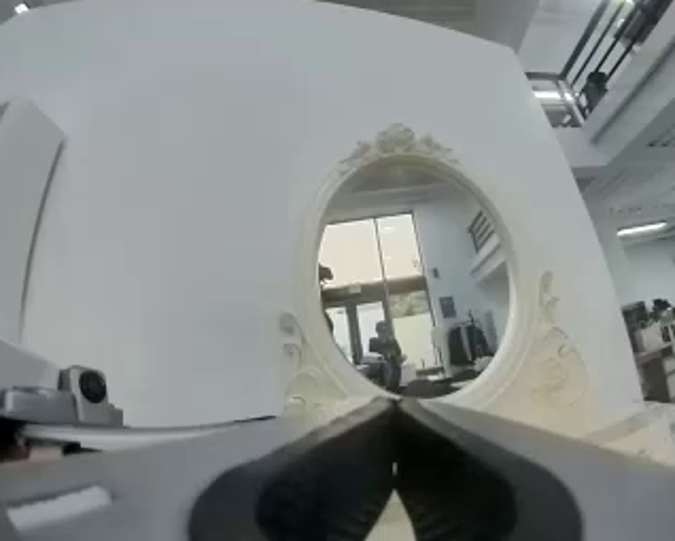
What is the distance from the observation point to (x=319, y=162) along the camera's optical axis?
31.14 inches

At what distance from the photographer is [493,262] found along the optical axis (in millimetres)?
723

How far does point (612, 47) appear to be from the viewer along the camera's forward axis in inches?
74.73

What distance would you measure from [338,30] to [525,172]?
0.820 meters

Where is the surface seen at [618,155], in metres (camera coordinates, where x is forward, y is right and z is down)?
(2.136, 2.561, -1.039)

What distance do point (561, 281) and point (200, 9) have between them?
164.1cm

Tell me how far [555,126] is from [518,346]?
3168 millimetres

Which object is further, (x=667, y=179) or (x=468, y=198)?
(x=667, y=179)

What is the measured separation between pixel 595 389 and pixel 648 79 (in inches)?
104.78

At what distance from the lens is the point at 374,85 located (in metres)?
0.869

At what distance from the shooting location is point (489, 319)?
686 millimetres

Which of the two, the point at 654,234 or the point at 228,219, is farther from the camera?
the point at 654,234

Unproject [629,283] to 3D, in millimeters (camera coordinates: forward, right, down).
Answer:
(3186, 3816, 250)

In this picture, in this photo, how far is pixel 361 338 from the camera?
716 millimetres

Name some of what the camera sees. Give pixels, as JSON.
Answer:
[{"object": "mirror", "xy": [402, 285]}]

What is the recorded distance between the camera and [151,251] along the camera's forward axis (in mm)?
735

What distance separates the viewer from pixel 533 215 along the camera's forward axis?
71.2cm

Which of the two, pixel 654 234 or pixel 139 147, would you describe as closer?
pixel 139 147
